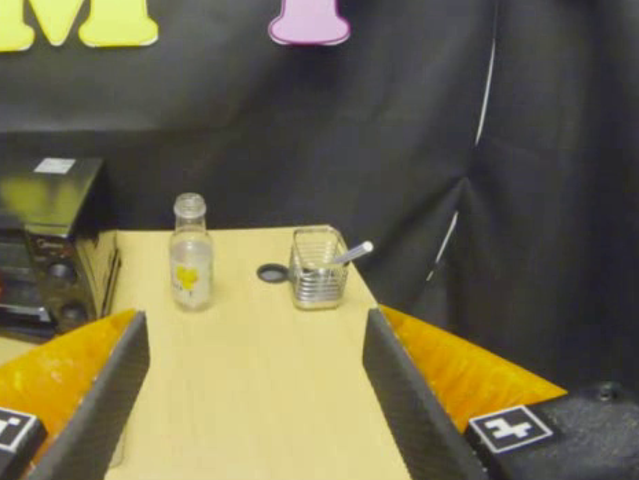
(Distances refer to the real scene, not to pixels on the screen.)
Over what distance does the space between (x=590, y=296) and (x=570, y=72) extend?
1.518 feet

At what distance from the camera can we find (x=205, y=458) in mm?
395

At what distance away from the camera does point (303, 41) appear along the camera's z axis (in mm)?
742

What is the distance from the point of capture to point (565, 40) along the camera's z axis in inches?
25.61

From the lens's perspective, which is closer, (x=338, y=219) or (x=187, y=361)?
(x=187, y=361)

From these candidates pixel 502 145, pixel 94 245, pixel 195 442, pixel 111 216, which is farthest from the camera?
pixel 502 145

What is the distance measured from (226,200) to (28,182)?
17.04 inches

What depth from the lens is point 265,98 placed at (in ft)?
2.584

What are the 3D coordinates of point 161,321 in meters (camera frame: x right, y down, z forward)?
(-0.208, 0.133, 0.567)

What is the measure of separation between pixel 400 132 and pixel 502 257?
1.270 ft

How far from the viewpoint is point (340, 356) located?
1.837 ft

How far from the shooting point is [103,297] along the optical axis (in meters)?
0.526

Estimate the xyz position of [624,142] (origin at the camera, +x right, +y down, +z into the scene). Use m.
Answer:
(0.524, -0.144, 0.598)

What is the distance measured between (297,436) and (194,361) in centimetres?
16.9

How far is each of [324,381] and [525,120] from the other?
673 millimetres

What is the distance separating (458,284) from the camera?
1.073 meters

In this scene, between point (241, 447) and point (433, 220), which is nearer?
point (241, 447)

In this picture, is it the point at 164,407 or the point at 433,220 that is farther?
the point at 433,220

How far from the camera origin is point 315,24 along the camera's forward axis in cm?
72.7

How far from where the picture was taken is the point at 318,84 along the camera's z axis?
0.801 metres

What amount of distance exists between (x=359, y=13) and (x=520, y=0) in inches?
13.82

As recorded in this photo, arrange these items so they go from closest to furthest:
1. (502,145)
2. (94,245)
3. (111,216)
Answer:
1. (94,245)
2. (111,216)
3. (502,145)

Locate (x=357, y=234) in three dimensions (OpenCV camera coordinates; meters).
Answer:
(0.089, -0.012, 1.022)
